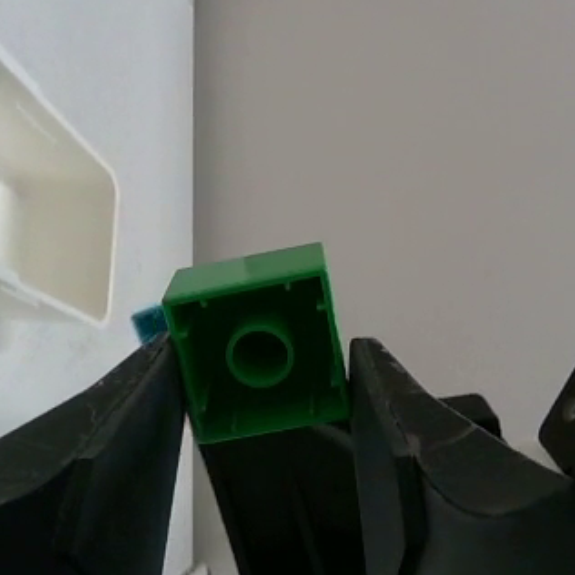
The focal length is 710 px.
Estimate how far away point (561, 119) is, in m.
0.849
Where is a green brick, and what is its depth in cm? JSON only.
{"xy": [252, 321], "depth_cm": 14.1}
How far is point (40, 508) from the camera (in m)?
0.064
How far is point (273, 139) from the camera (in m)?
0.882
